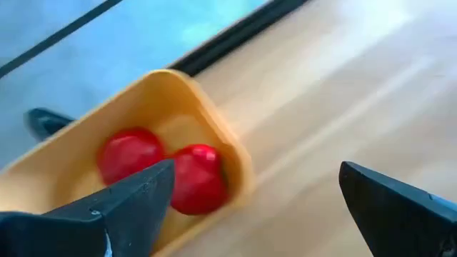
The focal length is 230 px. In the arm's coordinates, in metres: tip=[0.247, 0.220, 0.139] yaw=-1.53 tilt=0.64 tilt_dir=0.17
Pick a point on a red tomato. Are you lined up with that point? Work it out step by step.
Red tomato: at (132, 150)
Where the gripper would land if lowered straight down: (253, 186)
Offset right in the picture ≈ -0.113 m
Offset up in the picture ≈ 0.032 m
Picture right, in the arm's axes = (cos(yaw), sin(yaw)) = (cos(-1.53), sin(-1.53)) = (0.041, -0.999)
Picture up, in the arm's axes = (-sin(yaw), cos(yaw)) = (0.999, 0.041)
Move = offset right × picture right + offset up × picture up = -0.113 × (0.041, -0.999) + 0.032 × (0.999, 0.041) = (0.027, 0.114) m
Target = tip + move = (0.247, 0.220) + (0.027, 0.114) = (0.274, 0.334) m
Length of the move = √(0.027² + 0.114²) = 0.117 m
Lined up (within 0.02 m)? 0.117 ≥ 0.02, so no
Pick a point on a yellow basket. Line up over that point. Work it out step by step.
Yellow basket: at (164, 104)
Where the gripper would land if lowered straight down: (253, 186)
Offset right in the picture ≈ -0.090 m
Offset up in the picture ≈ 0.083 m
Picture right, in the arm's axes = (cos(yaw), sin(yaw)) = (cos(-1.53), sin(-1.53)) = (0.041, -0.999)
Picture up, in the arm's axes = (-sin(yaw), cos(yaw)) = (0.999, 0.041)
Move = offset right × picture right + offset up × picture up = -0.090 × (0.041, -0.999) + 0.083 × (0.999, 0.041) = (0.079, 0.093) m
Target = tip + move = (0.247, 0.220) + (0.079, 0.093) = (0.326, 0.313) m
Length of the move = √(0.079² + 0.093²) = 0.122 m
Already lined up (within 0.02 m)? 0.122 ≥ 0.02, so no
